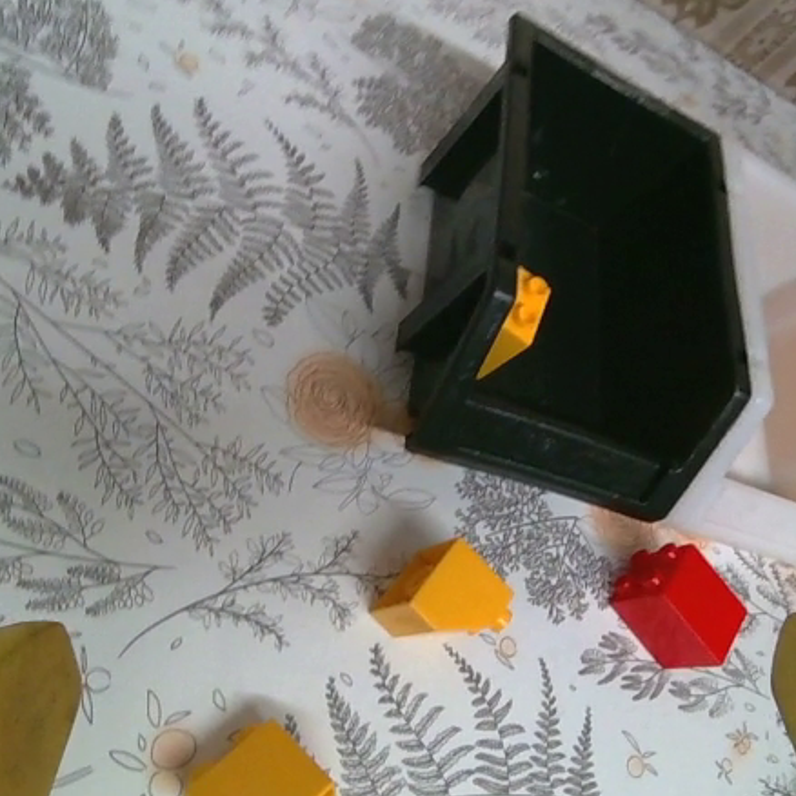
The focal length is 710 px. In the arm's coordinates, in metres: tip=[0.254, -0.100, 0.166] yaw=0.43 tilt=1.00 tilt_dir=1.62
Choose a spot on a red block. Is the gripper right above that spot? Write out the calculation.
Red block: pixel (671, 598)
Spot straight below the gripper: (179, 695)
Gap right in the picture ≈ 0.180 m
Gap up in the picture ≈ 0.035 m
Picture right, in the arm's axes = (cos(yaw), sin(yaw)) = (cos(0.43), sin(0.43)) = (0.909, 0.417)
Picture up, in the arm's axes = (-sin(yaw), cos(yaw)) = (-0.417, 0.909)
Move = gap right × picture right + gap up × picture up = 0.180 × (0.909, 0.417) + 0.035 × (-0.417, 0.909) = (0.149, 0.107) m
New position = tip + move = (0.254, -0.100) + (0.149, 0.107) = (0.403, 0.007) m
Length of the move = √(0.149² + 0.107²) = 0.183 m
Lined up (within 0.02 m)? 0.183 ≥ 0.02, so no
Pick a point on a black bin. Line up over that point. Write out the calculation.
Black bin: pixel (571, 179)
Spot straight below the gripper: (179, 695)
Gap right in the picture ≈ 0.157 m
Gap up in the picture ≈ 0.241 m
Picture right, in the arm's axes = (cos(yaw), sin(yaw)) = (cos(0.43), sin(0.43)) = (0.909, 0.417)
Picture up, in the arm's axes = (-sin(yaw), cos(yaw)) = (-0.417, 0.909)
Move = gap right × picture right + gap up × picture up = 0.157 × (0.909, 0.417) + 0.241 × (-0.417, 0.909) = (0.042, 0.285) m
New position = tip + move = (0.254, -0.100) + (0.042, 0.285) = (0.296, 0.185) m
Length of the move = √(0.042² + 0.285²) = 0.288 m
Already lined up (within 0.02 m)? 0.288 ≥ 0.02, so no
